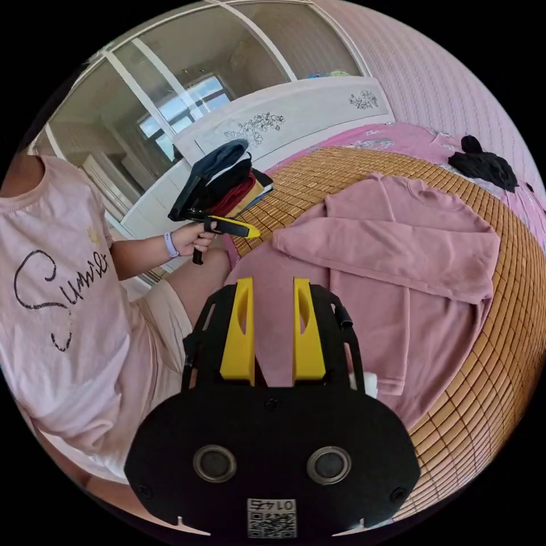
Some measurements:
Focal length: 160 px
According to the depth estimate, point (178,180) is 88.3 centimeters from the camera.
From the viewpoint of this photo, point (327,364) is 6.1 centimeters away.
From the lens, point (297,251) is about 36.3 centimeters away.
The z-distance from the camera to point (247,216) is 63.0 centimeters.
